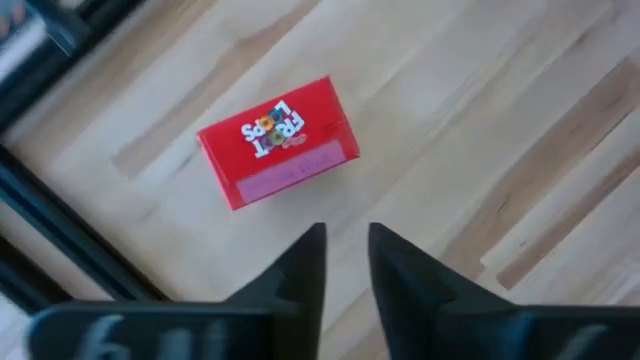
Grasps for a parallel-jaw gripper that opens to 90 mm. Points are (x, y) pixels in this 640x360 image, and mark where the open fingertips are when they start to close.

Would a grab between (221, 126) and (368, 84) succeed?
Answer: No

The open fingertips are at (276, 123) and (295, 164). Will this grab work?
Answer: No

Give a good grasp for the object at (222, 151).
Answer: [[259, 92], [305, 197]]

